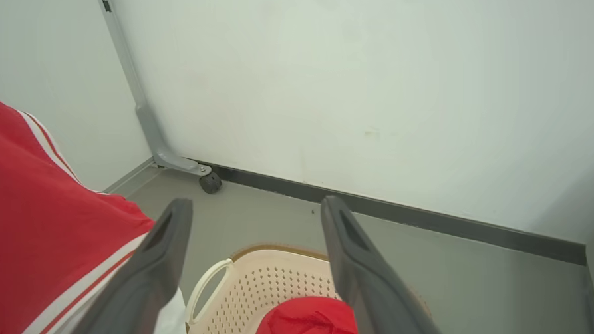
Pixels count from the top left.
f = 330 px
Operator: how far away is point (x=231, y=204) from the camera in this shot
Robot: About 32.1in.
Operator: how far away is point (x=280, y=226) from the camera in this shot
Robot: About 28.9in.
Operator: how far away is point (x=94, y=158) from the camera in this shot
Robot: About 29.6in.
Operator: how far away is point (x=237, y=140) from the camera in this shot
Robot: About 32.0in.
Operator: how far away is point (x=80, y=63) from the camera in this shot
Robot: About 27.3in.
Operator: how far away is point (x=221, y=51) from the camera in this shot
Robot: About 27.5in.
